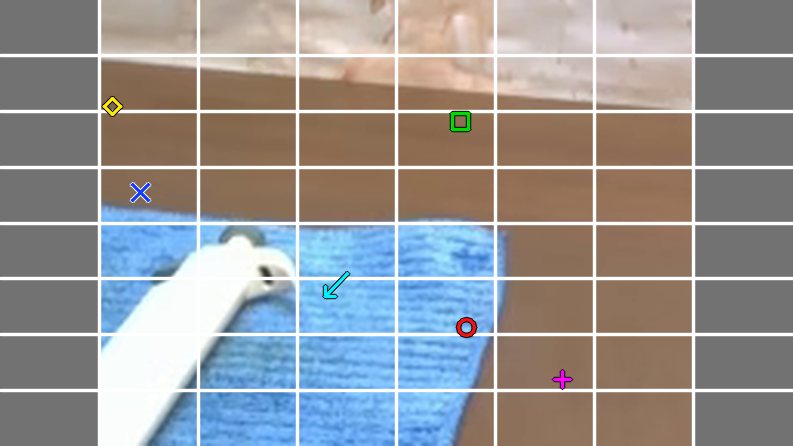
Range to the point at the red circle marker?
Approx. 40.9 cm
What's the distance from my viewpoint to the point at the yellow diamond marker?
Approx. 60.3 cm
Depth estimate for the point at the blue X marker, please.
Approx. 51.6 cm
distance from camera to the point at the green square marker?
Approx. 58.4 cm
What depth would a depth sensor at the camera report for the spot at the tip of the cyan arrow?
Approx. 43.3 cm
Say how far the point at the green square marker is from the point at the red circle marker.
Approx. 20.3 cm
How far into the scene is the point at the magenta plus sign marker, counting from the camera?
Approx. 38.3 cm
